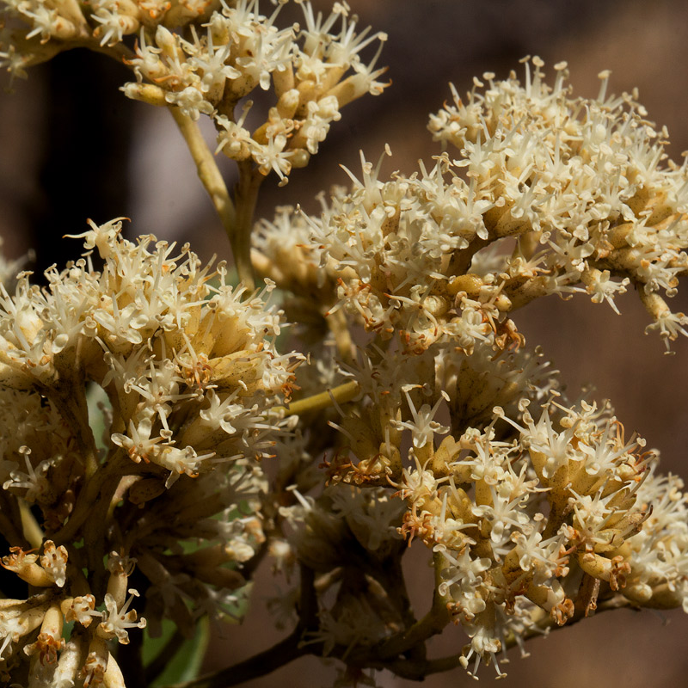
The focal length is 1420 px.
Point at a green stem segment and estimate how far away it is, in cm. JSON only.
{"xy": [223, 194], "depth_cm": 18.7}
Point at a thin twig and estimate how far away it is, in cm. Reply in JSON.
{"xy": [322, 399], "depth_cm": 17.5}
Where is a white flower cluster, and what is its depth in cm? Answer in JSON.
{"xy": [507, 218], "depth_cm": 16.5}
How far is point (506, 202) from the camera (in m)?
0.164
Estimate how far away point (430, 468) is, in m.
0.168
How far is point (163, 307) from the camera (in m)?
0.157
